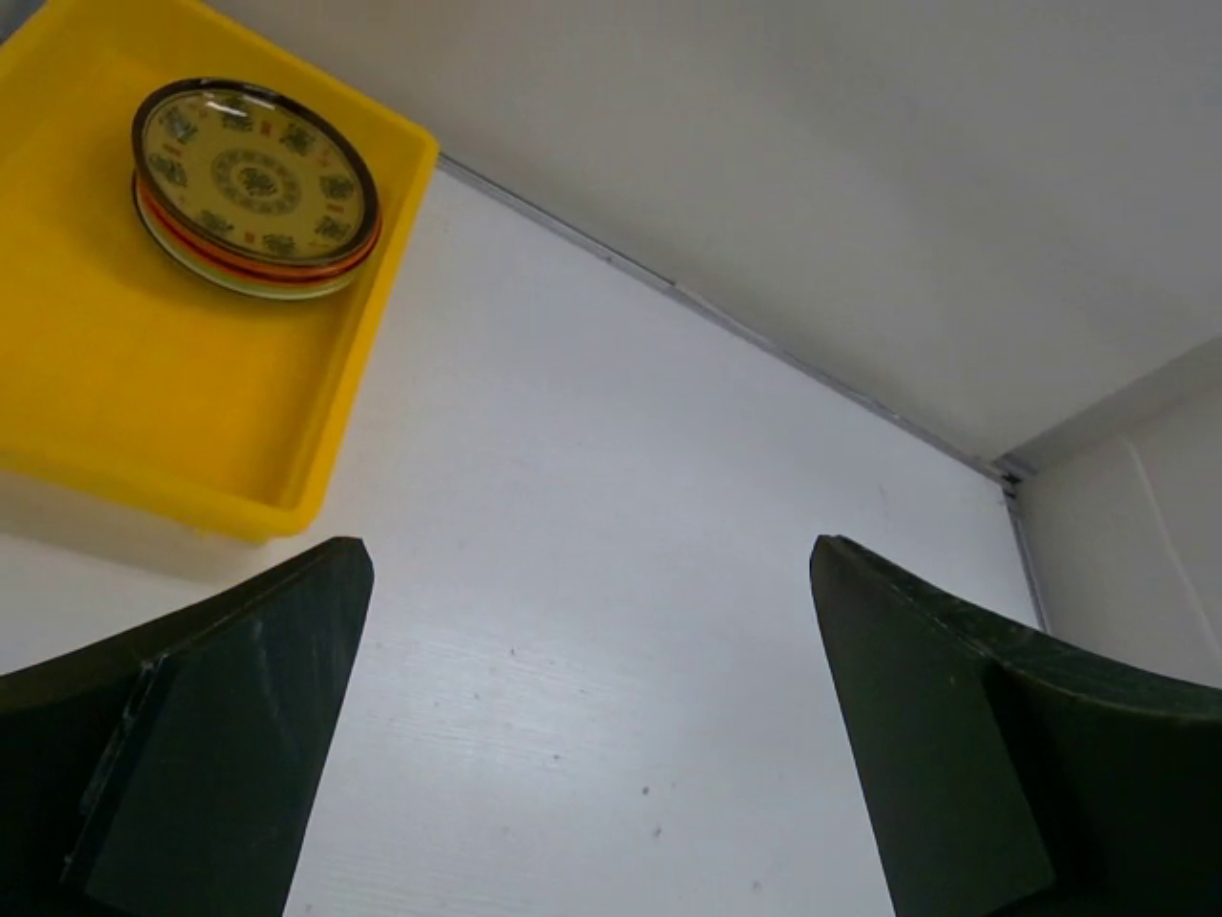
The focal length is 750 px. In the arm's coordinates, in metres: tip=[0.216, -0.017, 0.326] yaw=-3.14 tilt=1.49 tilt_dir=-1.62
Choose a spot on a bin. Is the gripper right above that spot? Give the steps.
Bin: pixel (172, 402)
Going straight down, the gripper lands at: (263, 796)
Offset right in the image ≈ -0.104 m
Offset up in the image ≈ 0.208 m
Image right, in the arm's axes = (cos(yaw), sin(yaw)) = (cos(-3.14), sin(-3.14)) = (-1.000, -0.002)
Image up, in the arm's axes = (-sin(yaw), cos(yaw)) = (0.002, -1.000)
Move = offset right * image right + offset up * image up = -0.104 * (-1.000, -0.002) + 0.208 * (0.002, -1.000) = (0.104, -0.208) m
Target = tip + move = (0.216, -0.017) + (0.104, -0.208) = (0.320, -0.225) m
Distance to move = sqrt(0.104^2 + (-0.208)^2) = 0.233 m
Lined up (within 0.02 m)? 0.233 >= 0.02, so no
